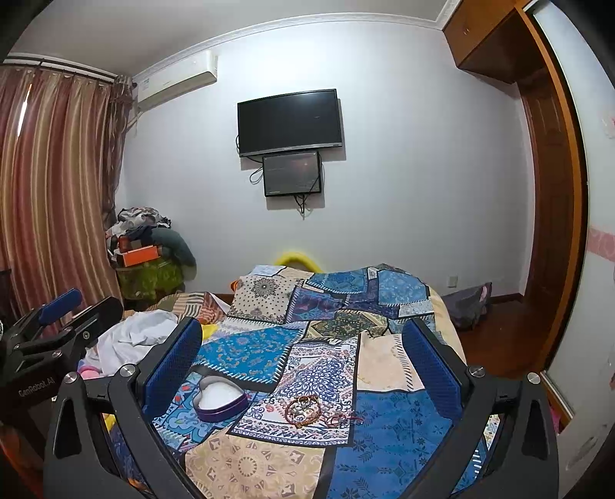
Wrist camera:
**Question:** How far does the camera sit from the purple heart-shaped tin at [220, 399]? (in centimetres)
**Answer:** 35.8 cm or so.

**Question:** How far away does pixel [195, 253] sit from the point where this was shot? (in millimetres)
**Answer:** I'd say 1884 mm.

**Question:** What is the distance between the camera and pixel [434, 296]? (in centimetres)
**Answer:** Roughly 78.7 cm.

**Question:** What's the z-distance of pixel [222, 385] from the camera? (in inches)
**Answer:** Approximately 15.8 in.

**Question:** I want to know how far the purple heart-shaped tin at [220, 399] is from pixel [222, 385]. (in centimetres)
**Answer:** Roughly 4.5 cm.

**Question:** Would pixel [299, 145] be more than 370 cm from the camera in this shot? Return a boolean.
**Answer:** false

